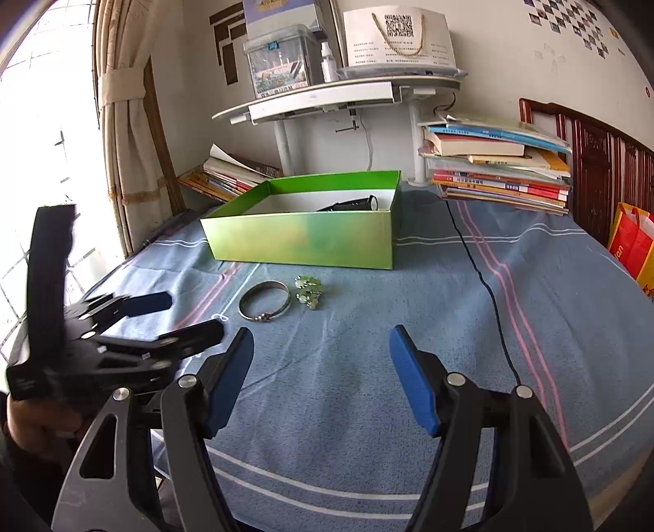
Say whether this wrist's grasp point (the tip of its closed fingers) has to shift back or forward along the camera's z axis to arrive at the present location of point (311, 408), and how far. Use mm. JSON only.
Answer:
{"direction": "forward", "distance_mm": 31}

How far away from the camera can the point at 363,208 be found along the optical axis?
1.372ft

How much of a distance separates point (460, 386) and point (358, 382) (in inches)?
4.69

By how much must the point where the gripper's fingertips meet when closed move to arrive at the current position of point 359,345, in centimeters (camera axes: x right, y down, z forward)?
(2.9, 3.1, 7.5)

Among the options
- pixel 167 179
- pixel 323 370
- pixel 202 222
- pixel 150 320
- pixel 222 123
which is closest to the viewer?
pixel 323 370

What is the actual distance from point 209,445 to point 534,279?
36.0 cm

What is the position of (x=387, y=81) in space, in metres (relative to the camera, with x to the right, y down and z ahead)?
(0.099, -0.283, 0.301)

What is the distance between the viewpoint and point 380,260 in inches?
11.17

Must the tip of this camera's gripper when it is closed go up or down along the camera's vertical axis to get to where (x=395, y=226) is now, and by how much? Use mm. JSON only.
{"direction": "up", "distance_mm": 84}

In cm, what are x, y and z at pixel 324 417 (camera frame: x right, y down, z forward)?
(0.1, 10.6, 15.3)

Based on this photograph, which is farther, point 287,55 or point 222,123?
point 222,123

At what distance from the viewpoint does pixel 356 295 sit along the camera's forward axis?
10.28 inches

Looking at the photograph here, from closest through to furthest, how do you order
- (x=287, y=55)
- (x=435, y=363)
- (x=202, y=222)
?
(x=435, y=363) → (x=202, y=222) → (x=287, y=55)

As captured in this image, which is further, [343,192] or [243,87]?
[243,87]

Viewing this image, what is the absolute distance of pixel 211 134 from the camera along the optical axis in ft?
2.242

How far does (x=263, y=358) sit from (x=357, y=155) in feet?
1.967

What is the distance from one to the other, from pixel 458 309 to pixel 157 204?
67.0 cm

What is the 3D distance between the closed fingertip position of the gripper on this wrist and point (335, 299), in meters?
0.132

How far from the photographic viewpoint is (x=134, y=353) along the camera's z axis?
10.0 cm

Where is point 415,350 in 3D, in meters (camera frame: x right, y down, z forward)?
(0.037, 0.034, 0.092)

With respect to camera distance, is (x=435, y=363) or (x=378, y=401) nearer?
(x=435, y=363)

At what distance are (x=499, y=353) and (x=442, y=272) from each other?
0.124 meters

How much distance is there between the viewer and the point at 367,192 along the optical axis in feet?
1.454

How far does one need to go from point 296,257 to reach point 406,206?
0.236 meters

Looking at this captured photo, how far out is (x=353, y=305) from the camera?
0.250 m

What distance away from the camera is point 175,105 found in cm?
54.7

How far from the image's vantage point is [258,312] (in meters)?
0.262
